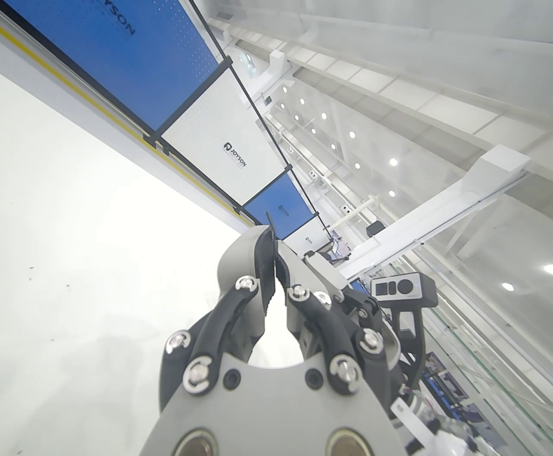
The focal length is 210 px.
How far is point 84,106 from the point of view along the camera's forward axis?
1342 millimetres

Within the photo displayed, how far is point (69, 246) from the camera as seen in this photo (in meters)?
0.200

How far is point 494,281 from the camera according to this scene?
3.457m

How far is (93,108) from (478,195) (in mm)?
3823

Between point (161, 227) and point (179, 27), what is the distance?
2002 millimetres

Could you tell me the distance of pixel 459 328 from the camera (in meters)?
4.042

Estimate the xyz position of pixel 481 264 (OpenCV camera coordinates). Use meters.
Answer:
(3.906, 0.425, 3.553)

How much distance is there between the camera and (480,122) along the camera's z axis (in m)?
2.345

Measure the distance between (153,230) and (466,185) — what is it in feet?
10.475

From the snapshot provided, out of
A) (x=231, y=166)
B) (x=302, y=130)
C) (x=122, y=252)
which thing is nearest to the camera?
(x=122, y=252)

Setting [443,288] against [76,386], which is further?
[443,288]

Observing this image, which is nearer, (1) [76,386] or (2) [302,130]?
(1) [76,386]

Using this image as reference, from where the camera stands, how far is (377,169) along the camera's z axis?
447.7 centimetres

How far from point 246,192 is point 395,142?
10.219 ft

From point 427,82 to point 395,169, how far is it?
1535 millimetres

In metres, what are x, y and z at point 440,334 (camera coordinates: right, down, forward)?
(3.572, 1.971, 4.075)

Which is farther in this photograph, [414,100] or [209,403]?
[414,100]

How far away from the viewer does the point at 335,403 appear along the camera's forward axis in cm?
6.1

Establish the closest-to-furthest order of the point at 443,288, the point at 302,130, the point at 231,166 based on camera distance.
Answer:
the point at 231,166 → the point at 443,288 → the point at 302,130

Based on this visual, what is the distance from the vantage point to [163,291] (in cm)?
26.9

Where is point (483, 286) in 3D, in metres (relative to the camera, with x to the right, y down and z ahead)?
(4.191, 0.898, 3.764)

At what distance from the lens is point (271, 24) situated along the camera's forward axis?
471.0 centimetres

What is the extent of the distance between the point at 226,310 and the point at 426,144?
4465 mm
